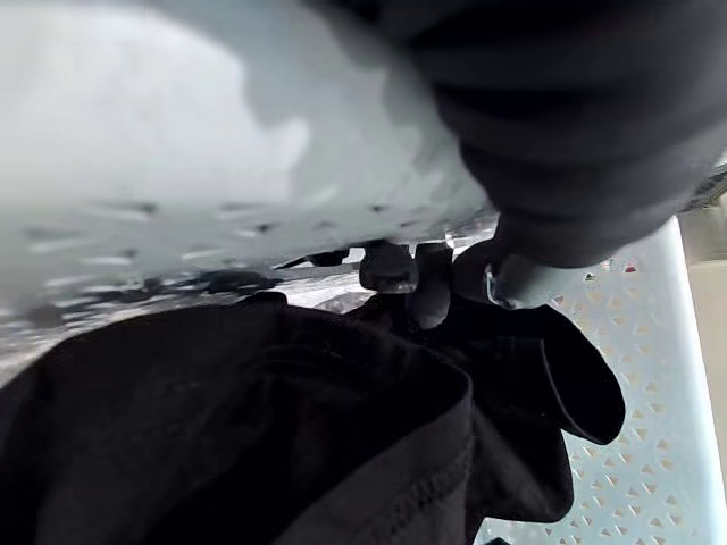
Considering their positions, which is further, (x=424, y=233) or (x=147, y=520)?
(x=424, y=233)

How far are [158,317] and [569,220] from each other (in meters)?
0.109

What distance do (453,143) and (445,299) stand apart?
7.8cm

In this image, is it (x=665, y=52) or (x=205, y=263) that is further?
(x=205, y=263)

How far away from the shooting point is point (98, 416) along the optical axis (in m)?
0.086

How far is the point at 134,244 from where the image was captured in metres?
0.069

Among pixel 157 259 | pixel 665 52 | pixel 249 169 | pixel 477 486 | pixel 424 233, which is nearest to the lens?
pixel 665 52

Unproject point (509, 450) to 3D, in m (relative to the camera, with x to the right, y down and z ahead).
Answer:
(0.059, 0.072, 0.148)

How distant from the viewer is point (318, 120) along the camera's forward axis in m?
0.051

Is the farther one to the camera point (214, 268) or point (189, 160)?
point (214, 268)

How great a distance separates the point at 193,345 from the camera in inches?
3.84

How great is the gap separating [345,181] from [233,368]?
63 millimetres

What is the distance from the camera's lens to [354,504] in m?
0.070

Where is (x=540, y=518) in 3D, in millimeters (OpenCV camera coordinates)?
(73, 102, 148)

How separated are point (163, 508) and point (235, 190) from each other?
2.84 inches

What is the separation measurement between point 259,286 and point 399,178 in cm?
9.4

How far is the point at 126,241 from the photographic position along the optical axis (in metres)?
0.066

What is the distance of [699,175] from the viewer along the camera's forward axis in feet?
0.186

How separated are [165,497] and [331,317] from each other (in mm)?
61

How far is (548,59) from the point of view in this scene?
38 millimetres

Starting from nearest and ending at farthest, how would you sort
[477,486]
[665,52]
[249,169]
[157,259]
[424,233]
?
1. [665,52]
2. [249,169]
3. [157,259]
4. [424,233]
5. [477,486]

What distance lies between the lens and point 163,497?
0.078 meters

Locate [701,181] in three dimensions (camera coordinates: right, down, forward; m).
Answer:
(0.059, -0.018, 0.061)
